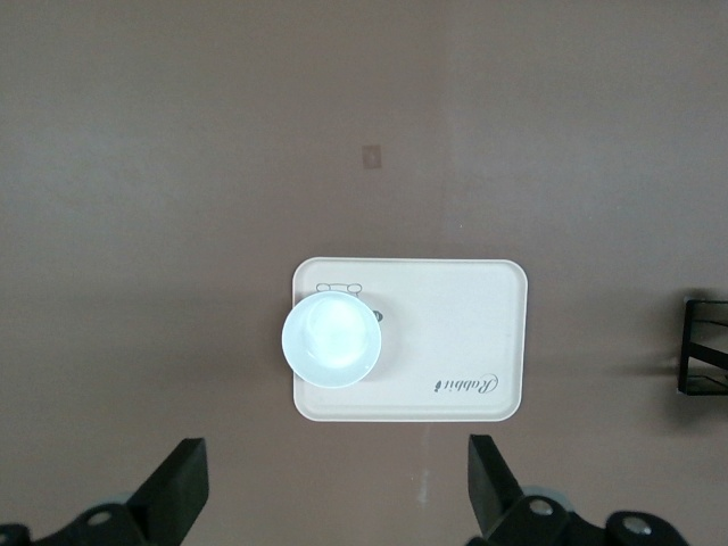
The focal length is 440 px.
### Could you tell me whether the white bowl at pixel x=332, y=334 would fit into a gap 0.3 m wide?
yes

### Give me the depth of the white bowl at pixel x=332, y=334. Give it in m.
around 0.569 m

